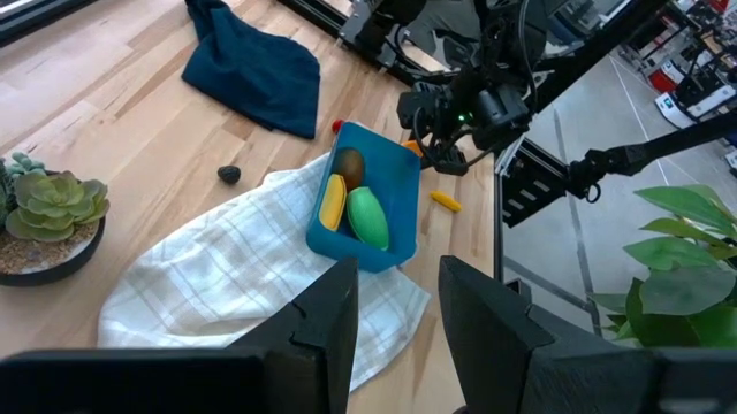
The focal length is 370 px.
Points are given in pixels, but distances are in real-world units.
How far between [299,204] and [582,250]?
2.78 metres

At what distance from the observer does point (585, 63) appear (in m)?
0.72

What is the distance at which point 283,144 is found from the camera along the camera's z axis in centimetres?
56.1

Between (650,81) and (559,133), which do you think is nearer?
(559,133)

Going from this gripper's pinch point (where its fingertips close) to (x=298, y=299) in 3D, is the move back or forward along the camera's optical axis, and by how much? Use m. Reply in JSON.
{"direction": "back", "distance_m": 0.034}

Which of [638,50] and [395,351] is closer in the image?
[395,351]

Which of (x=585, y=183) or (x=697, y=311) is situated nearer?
(x=697, y=311)

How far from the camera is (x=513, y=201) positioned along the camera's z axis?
3.266 feet

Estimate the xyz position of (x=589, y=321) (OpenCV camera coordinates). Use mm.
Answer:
(1352, 692, 2292)

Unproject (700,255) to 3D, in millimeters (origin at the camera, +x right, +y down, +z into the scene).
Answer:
(163, 23, 182)

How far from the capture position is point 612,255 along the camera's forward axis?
290.4 cm

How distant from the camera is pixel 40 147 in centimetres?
38.6

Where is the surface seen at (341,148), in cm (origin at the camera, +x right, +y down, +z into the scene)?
(-4.1, -8.6, 52.6)

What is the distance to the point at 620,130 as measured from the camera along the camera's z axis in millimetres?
4178

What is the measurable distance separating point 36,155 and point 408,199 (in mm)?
422

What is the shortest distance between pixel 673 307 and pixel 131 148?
20.11 inches

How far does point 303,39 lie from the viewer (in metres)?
0.73

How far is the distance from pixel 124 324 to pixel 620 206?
407.6cm

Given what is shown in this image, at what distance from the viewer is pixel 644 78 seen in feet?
17.09

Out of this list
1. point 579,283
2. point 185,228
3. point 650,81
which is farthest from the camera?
point 650,81

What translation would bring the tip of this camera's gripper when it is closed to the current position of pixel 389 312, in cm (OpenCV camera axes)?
(1.4, 11.1, 36.5)

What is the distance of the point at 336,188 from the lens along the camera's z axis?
0.48 metres

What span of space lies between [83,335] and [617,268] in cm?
333.1

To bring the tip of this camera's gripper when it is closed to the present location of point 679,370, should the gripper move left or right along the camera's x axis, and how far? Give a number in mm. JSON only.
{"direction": "right", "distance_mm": 20}

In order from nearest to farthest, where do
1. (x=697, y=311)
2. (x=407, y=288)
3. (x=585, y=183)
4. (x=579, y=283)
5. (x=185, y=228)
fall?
(x=697, y=311) < (x=185, y=228) < (x=407, y=288) < (x=585, y=183) < (x=579, y=283)

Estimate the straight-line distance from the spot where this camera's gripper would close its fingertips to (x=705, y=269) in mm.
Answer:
158

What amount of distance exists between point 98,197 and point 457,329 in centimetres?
34.5
